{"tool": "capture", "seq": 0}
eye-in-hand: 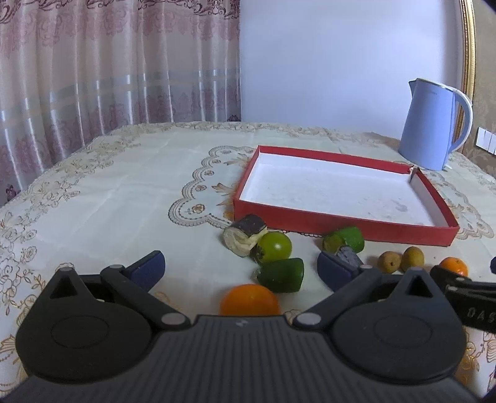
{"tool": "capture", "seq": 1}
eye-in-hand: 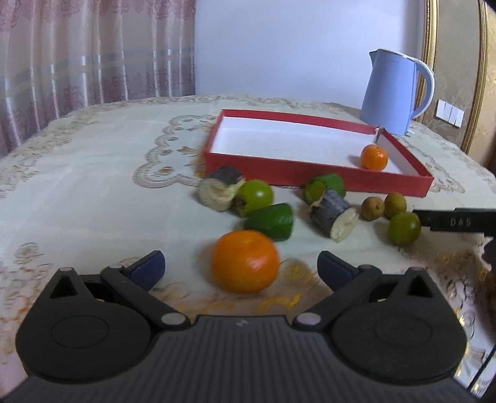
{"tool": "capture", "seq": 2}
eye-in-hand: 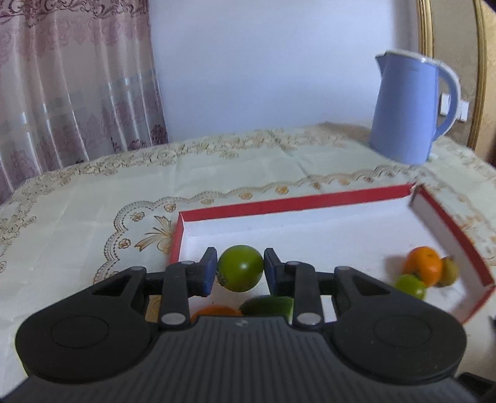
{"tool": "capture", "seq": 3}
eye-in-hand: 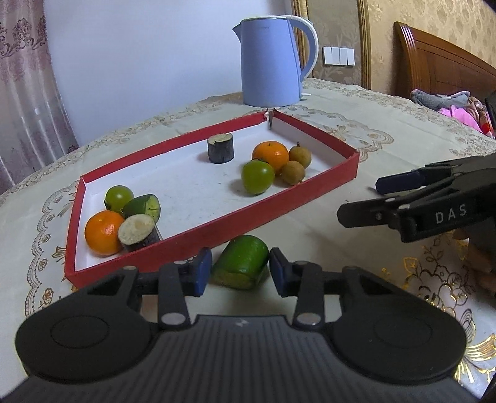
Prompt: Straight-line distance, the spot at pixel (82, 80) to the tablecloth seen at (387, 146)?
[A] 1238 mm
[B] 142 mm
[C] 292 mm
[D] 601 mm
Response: [A]

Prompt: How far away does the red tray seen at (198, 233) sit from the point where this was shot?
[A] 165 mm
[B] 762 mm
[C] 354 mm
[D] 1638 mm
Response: [A]

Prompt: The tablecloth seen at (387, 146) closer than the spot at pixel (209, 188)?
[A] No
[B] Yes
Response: [A]

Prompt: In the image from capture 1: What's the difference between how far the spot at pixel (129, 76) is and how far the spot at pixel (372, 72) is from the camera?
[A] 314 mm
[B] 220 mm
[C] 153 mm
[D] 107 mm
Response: [A]

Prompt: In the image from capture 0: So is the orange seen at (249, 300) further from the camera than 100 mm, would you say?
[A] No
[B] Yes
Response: [B]

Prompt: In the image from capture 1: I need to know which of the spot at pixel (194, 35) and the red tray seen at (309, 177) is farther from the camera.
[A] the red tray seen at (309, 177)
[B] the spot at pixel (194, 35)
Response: [B]

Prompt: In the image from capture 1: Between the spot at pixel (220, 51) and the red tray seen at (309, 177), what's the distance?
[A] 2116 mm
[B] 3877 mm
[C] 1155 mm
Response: [C]

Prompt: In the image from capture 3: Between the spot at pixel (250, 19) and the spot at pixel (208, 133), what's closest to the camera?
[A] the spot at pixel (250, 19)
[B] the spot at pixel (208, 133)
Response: [B]

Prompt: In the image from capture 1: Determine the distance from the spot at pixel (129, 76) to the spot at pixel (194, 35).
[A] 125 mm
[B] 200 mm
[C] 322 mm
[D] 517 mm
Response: [D]

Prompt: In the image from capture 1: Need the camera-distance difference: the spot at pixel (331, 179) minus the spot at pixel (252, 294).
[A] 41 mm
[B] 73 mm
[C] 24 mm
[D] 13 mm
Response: [B]

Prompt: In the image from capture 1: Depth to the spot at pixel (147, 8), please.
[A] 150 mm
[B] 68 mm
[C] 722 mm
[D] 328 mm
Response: [C]

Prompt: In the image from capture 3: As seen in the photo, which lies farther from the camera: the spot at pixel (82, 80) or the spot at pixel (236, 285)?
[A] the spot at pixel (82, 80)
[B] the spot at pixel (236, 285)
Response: [A]

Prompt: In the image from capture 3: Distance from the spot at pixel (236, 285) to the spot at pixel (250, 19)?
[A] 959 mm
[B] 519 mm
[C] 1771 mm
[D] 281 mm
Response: [B]

